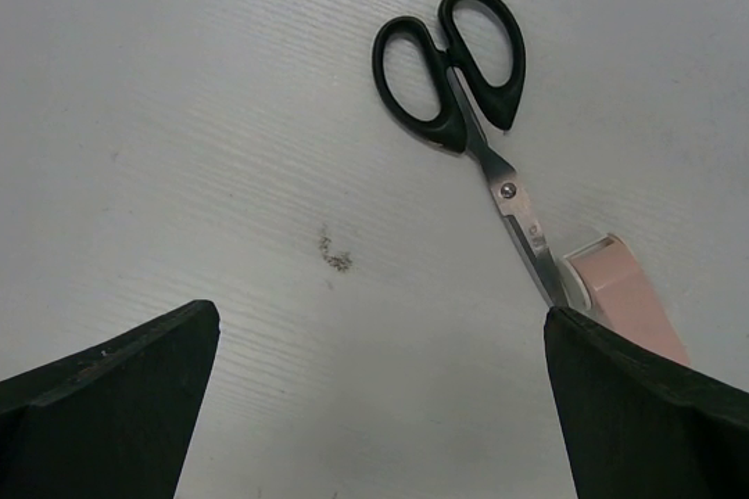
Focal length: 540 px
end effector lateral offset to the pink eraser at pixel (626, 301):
0.097 m to the right.
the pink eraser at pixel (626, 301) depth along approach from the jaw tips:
0.042 m.
